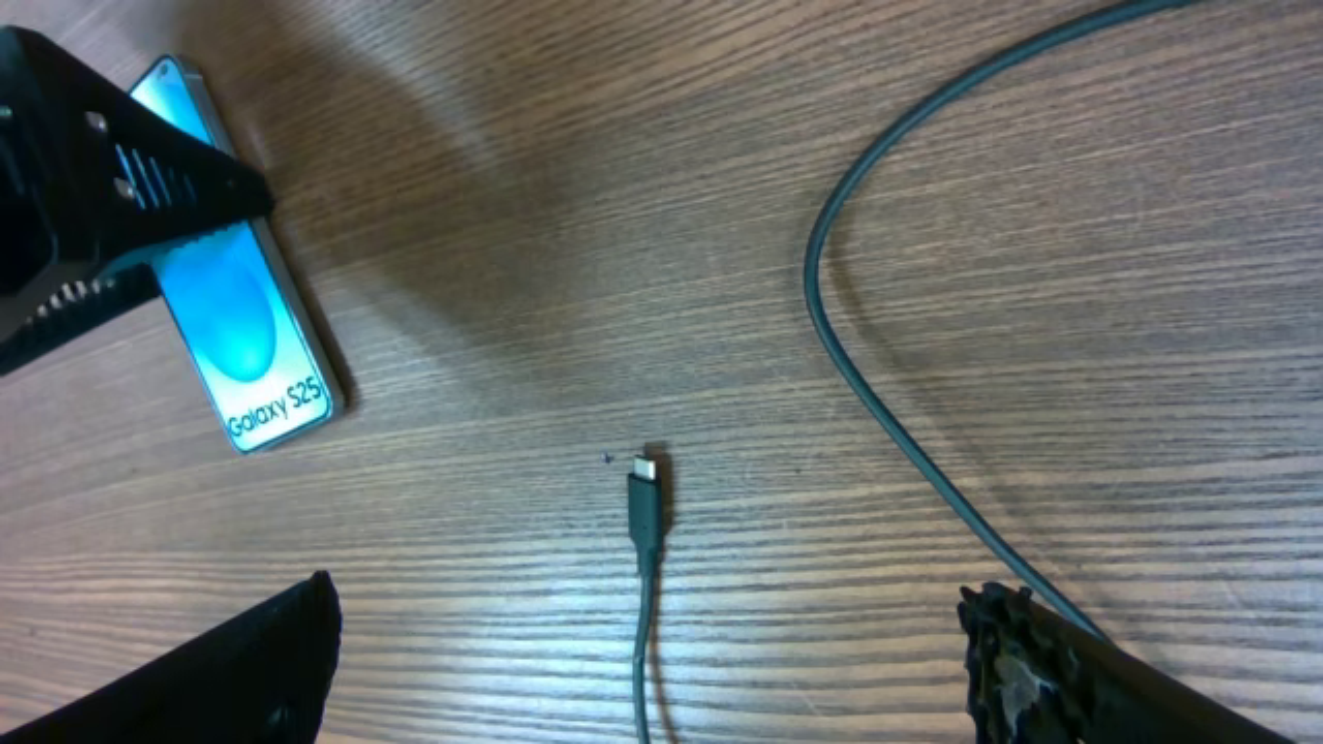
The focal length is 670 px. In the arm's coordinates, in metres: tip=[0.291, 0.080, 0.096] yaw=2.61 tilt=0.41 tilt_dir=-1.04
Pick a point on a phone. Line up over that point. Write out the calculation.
Phone: at (222, 275)
Where the gripper would land: (791, 410)
Error right in the image ~ -0.219 m
Error up in the image ~ 0.031 m
Image right, in the arm's axes = (cos(yaw), sin(yaw)) = (cos(2.61), sin(2.61)) = (-0.862, 0.507)
Image up, in the arm's axes = (-sin(yaw), cos(yaw)) = (-0.507, -0.862)
Move = error right * image right + error up * image up = -0.219 * (-0.862, 0.507) + 0.031 * (-0.507, -0.862) = (0.173, -0.138) m
Goal = tip + move = (0.291, 0.080) + (0.173, -0.138) = (0.464, -0.058) m
Length of the move = sqrt(0.173**2 + (-0.138)**2) = 0.221 m
Already lined up (within 0.02 m)? 0.221 >= 0.02, so no
